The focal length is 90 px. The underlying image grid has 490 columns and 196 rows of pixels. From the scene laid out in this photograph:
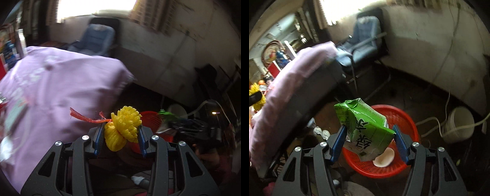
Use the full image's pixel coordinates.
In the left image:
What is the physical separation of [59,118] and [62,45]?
1435 millimetres

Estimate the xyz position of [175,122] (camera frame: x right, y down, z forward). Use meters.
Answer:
(0.160, 0.076, 0.228)

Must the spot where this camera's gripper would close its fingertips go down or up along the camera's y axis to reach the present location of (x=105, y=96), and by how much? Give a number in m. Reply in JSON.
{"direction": "up", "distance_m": 0.035}

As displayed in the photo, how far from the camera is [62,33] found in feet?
3.226

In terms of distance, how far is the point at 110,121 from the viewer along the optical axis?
11.1 cm

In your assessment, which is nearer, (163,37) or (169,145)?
(169,145)

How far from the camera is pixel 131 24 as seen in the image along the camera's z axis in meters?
0.718

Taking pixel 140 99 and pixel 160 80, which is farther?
pixel 140 99

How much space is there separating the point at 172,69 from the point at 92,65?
3.079 ft

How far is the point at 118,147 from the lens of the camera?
0.093 meters

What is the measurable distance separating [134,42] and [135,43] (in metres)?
0.025

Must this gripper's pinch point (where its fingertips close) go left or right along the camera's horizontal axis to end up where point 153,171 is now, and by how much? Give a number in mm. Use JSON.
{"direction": "right", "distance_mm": 22}

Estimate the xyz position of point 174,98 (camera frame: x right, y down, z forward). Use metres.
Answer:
(0.743, 0.026, 1.128)

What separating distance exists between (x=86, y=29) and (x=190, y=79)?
1313 millimetres

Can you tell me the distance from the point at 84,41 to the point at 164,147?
1.143 m

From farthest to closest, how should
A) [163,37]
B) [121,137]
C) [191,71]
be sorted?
[191,71] > [163,37] > [121,137]

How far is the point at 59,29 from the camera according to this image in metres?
0.935

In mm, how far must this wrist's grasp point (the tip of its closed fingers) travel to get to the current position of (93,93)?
91

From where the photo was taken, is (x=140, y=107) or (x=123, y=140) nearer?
(x=123, y=140)

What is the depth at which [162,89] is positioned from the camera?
1.120m

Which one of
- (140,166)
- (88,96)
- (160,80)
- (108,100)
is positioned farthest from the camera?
(160,80)

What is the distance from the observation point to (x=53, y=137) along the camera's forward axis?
0.366 ft

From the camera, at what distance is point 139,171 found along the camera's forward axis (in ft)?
1.252

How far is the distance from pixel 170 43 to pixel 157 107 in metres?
0.812

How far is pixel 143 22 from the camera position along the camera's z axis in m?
0.517

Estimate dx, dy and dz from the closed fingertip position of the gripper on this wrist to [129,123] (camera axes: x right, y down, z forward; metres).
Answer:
(0.009, -0.006, -0.035)

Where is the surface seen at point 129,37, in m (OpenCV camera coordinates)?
(0.098, -0.615, 0.832)
